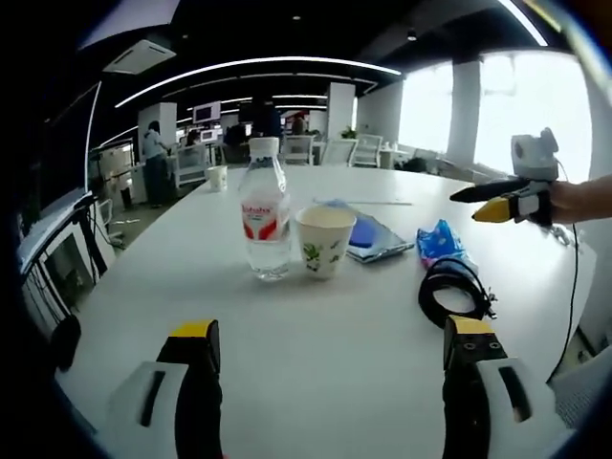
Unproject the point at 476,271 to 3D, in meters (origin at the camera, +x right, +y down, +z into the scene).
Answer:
(0.243, 0.056, 0.253)

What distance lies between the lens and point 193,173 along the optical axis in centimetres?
224.9

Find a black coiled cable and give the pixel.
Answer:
[453, 289]

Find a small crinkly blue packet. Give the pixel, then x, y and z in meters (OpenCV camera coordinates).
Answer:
(440,239), at (0.224, 0.007, 0.346)

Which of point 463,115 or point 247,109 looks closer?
point 247,109

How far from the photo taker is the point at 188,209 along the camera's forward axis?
473 millimetres

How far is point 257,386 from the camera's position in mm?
132

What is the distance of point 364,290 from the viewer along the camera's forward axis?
253mm

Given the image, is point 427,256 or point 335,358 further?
point 427,256

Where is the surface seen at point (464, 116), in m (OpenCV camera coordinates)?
(2.093, -1.790, 2.088)

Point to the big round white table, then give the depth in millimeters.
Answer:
(316,336), 189 millimeters

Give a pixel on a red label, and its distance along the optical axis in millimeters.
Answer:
(266, 213), 210 millimeters

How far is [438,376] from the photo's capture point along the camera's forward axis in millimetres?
138

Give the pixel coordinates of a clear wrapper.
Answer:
[374, 237]

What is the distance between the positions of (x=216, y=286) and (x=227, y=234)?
0.148m

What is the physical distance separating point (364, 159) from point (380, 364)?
11.086 ft

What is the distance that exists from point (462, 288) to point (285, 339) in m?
0.254

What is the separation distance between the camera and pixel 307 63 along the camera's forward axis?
350.4 centimetres

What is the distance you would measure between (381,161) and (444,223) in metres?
3.270

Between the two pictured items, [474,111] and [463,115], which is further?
[463,115]

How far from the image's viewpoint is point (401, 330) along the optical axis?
19.5 centimetres

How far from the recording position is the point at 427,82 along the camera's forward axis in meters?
2.676
